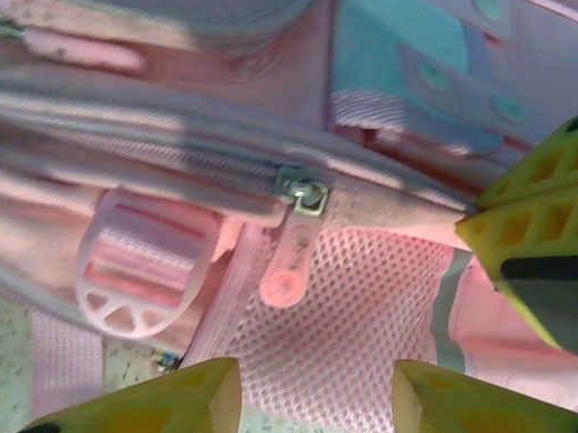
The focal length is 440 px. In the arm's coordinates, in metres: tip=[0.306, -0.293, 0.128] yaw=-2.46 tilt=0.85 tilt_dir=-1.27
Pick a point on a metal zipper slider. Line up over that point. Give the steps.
Metal zipper slider: at (285, 278)
Spot straight below the gripper: (263, 376)
Offset right in the image ≈ 0.001 m
Offset up in the image ≈ 0.026 m
Image right, in the arm's axes = (cos(yaw), sin(yaw)) = (cos(-2.46), sin(-2.46)) = (-0.777, -0.630)
Image up, in the arm's axes = (-sin(yaw), cos(yaw)) = (0.630, -0.777)
Move = offset right × image right + offset up × image up = 0.001 × (-0.777, -0.630) + 0.026 × (0.630, -0.777) = (0.016, -0.021) m
Target = tip + move = (0.306, -0.293) + (0.016, -0.021) = (0.322, -0.314) m
Length of the move = √(0.016² + (-0.021)²) = 0.026 m
Lined up before the move (within 0.02 m)? 0.026 ≥ 0.02, so no
